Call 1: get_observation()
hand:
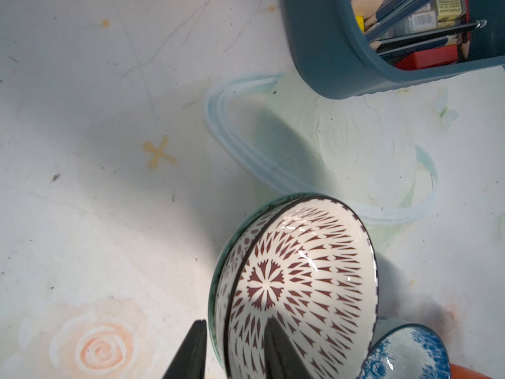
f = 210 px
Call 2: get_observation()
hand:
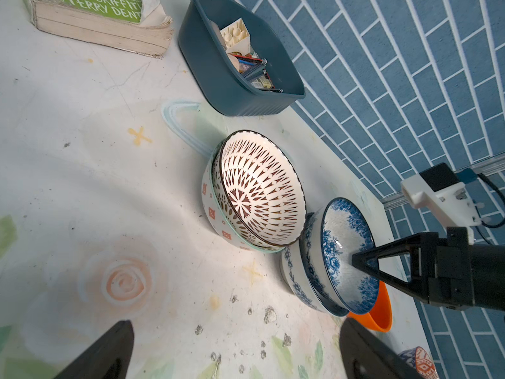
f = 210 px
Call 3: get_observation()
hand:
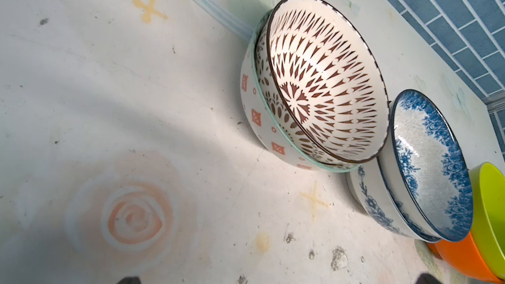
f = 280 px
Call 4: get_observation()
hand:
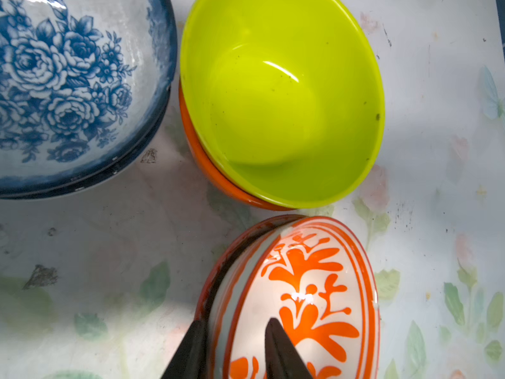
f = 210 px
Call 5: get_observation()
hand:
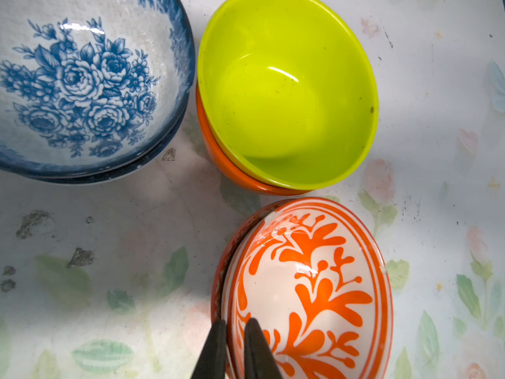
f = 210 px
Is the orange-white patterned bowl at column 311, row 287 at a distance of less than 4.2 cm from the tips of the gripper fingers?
No

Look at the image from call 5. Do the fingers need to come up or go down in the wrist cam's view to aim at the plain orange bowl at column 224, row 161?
Up

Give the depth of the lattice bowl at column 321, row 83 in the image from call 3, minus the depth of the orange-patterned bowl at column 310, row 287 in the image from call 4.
10.6 cm

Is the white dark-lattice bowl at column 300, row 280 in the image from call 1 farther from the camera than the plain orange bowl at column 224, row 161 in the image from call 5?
Yes

